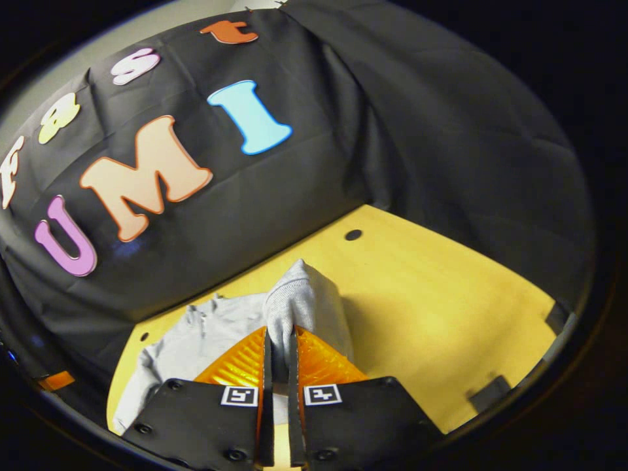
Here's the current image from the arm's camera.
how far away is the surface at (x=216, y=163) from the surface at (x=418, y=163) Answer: About 740 mm
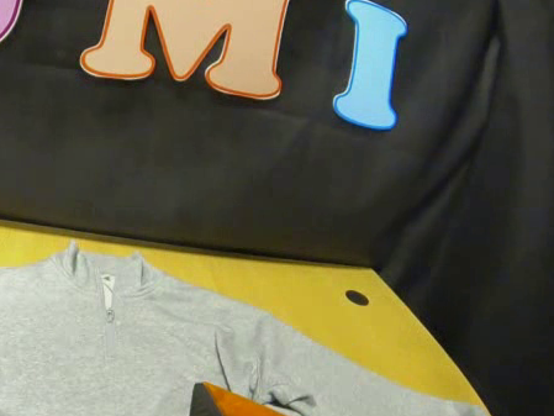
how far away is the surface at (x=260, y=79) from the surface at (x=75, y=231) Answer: About 435 mm
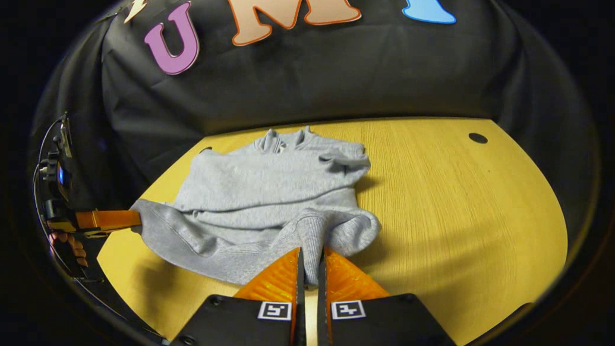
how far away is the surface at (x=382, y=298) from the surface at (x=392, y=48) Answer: About 569 mm
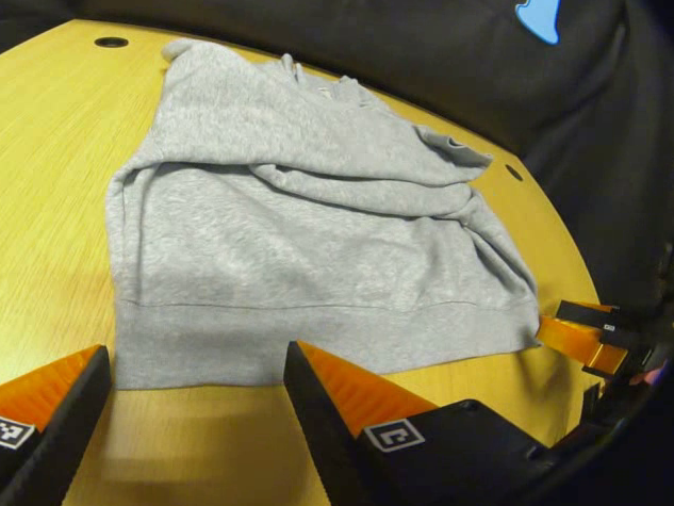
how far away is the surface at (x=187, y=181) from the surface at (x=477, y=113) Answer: About 668 mm
